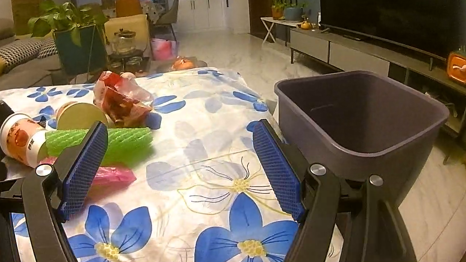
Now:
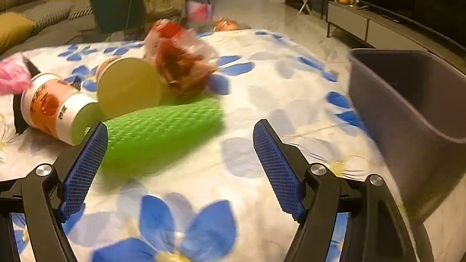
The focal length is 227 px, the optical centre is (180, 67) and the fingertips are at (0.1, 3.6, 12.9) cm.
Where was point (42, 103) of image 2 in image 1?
[15, 136]
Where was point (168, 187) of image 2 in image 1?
[107, 199]
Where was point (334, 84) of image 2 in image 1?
[262, 114]
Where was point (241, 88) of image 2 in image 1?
[171, 123]
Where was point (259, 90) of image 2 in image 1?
[184, 124]
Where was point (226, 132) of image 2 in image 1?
[152, 158]
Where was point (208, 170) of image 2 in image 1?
[135, 185]
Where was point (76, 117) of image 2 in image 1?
[41, 148]
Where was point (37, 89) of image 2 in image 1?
[12, 126]
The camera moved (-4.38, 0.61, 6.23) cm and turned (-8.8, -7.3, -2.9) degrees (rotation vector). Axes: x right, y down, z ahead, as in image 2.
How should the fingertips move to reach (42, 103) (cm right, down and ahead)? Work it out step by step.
In image 1: (15, 136)
Lens distortion: too large to triangulate
Estimated depth ≈ 19.9 cm
Right of the camera ≈ -14.1 cm
Down from the camera ≈ 3.6 cm
Offset = (right, down, depth) - fingertips = (-14.1, 3.6, 19.9) - (0.1, 3.6, 12.9) = (-14.2, 0.0, 7.0) cm
Between the fingers? no
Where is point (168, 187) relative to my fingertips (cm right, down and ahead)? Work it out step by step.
In image 1: (107, 199)
Lens distortion: too large to triangulate
Estimated depth ≈ 15.6 cm
Right of the camera ≈ -0.9 cm
Down from the camera ≈ 9.2 cm
Offset = (right, down, depth) - fingertips = (-0.9, 9.2, 15.6) - (0.1, 3.6, 12.9) = (-1.0, 5.6, 2.7) cm
Between the fingers? no
